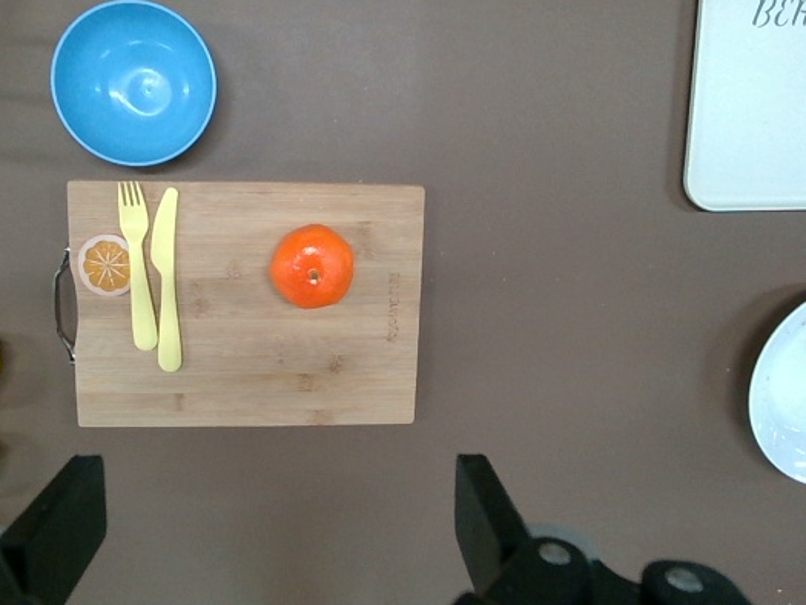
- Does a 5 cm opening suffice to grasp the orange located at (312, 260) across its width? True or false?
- False.
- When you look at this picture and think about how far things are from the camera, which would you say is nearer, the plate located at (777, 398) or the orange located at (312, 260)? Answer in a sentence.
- The orange is the nearer one.
